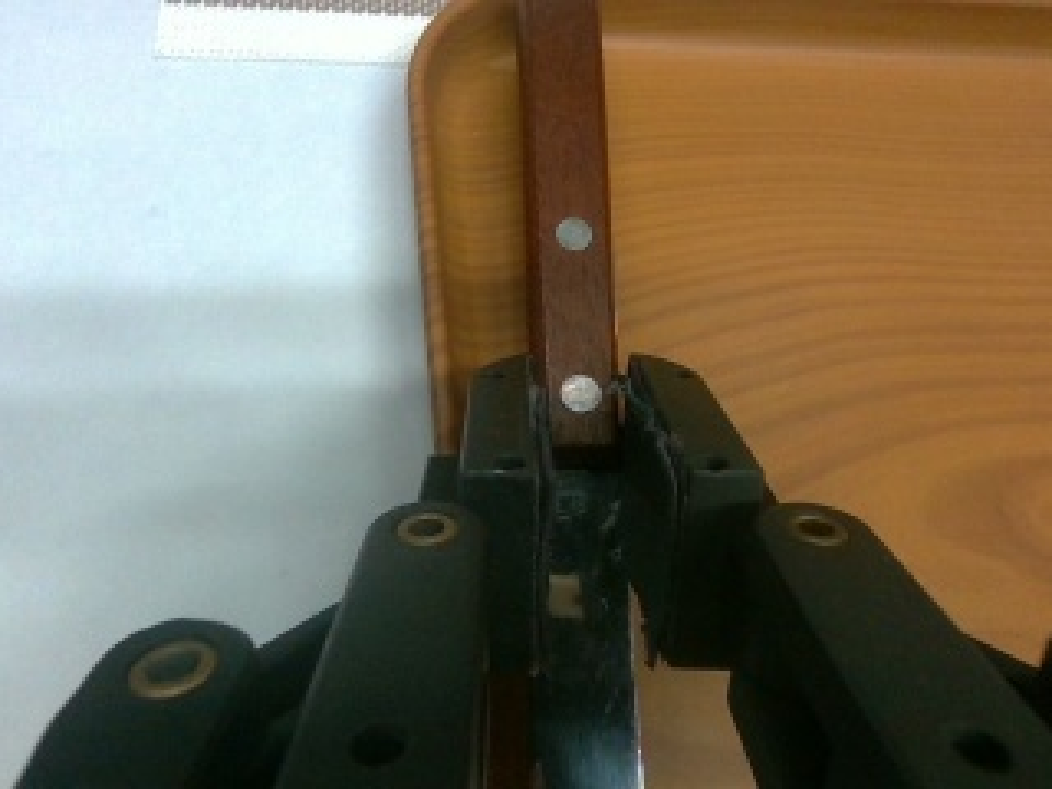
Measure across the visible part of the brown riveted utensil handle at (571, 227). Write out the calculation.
Physical size: about 1.1 cm
Edges: (528, 229), (607, 226)
Size in pixels = sqrt((607 - 528)^2 + (229 - 226)^2) = 79 px
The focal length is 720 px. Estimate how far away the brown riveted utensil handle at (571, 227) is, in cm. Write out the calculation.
Depth = focal length * physical size / size in pixels = 720 * 1.1 / 79 = 10.0 cm
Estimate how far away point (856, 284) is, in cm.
14.4
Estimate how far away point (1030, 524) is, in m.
0.13
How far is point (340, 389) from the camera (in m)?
0.12
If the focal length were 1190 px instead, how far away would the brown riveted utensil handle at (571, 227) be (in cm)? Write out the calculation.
Depth = focal length * physical size / size in pixels = 1190 * 1.1 / 79 = 16.6 cm
